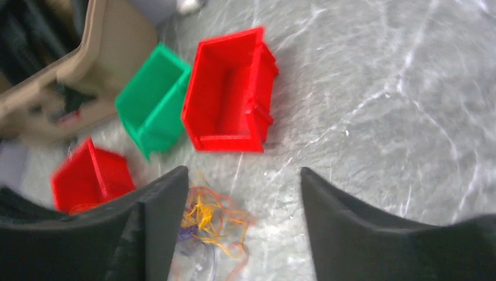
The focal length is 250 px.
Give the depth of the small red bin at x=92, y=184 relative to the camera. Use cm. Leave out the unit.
54.0
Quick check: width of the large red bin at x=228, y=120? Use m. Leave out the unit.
0.129
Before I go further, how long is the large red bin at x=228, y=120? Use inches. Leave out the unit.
7.1
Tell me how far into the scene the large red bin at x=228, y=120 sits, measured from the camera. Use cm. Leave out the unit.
44.1
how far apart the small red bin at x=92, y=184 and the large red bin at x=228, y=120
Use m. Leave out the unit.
0.344
